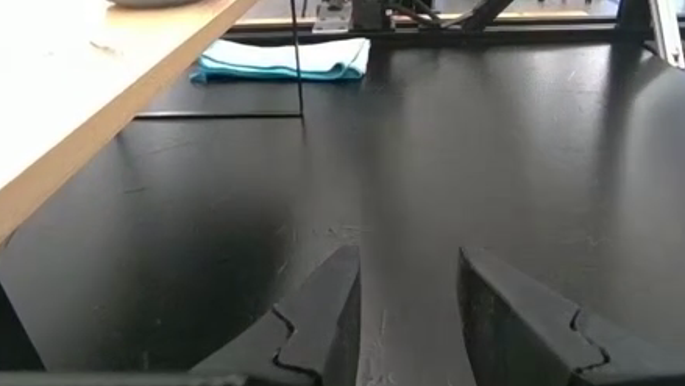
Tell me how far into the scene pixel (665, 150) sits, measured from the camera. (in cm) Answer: About 43.0cm.
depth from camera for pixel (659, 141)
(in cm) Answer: About 44.5cm.
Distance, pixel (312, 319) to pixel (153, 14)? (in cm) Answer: About 26.9cm.
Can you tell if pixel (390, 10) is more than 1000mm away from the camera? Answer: Nope.
